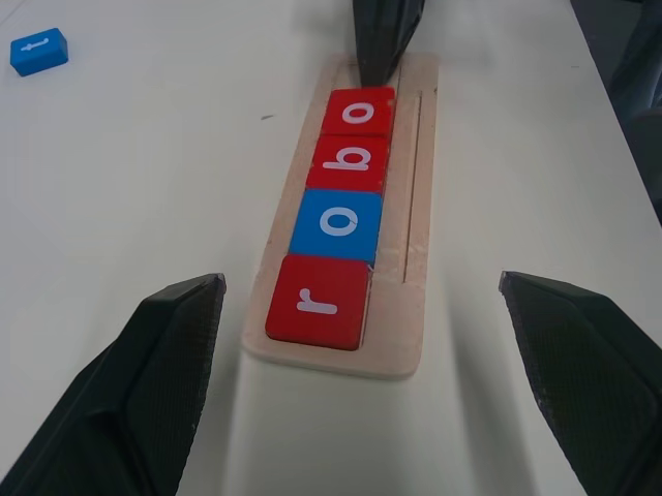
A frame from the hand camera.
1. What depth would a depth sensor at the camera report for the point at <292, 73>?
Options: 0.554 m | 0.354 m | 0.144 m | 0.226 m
0.226 m
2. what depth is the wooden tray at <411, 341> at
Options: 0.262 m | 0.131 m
0.131 m
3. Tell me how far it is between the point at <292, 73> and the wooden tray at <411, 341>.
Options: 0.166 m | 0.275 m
0.166 m
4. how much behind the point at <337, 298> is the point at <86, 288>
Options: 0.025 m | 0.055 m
0.025 m
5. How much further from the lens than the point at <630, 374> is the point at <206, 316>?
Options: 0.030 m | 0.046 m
0.030 m
